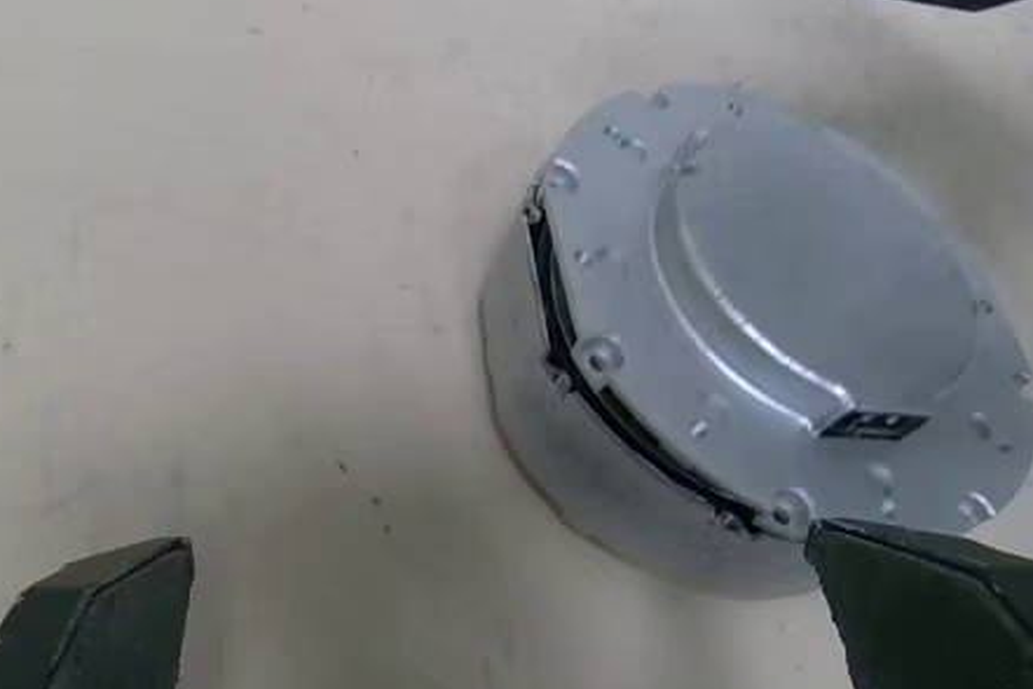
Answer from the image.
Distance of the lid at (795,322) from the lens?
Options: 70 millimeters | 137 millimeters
137 millimeters

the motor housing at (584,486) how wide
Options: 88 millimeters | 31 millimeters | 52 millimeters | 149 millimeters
88 millimeters

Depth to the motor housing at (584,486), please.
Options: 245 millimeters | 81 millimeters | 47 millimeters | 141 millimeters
141 millimeters

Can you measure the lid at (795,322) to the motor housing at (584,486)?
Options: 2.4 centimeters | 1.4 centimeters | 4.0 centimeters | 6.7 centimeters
4.0 centimeters

